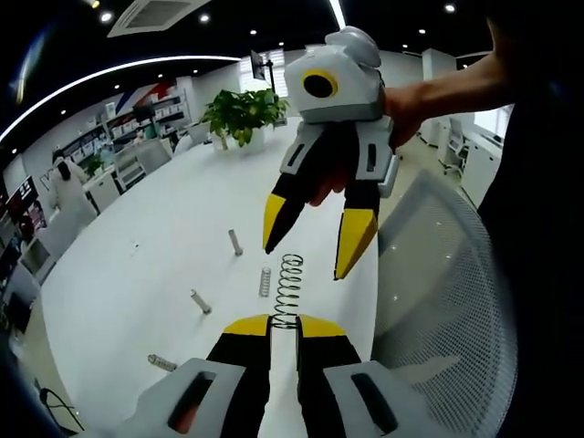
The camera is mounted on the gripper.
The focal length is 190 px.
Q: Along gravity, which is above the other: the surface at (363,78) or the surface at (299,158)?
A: surface at (363,78)
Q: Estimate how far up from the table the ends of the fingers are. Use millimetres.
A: 149
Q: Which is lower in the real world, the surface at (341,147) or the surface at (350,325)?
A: surface at (350,325)
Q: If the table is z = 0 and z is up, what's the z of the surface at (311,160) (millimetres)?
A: 207
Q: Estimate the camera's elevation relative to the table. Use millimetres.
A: 268
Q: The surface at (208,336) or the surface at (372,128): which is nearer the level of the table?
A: surface at (208,336)
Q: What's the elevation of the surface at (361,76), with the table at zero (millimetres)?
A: 282
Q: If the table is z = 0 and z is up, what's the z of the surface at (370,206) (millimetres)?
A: 197
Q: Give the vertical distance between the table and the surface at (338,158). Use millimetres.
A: 204
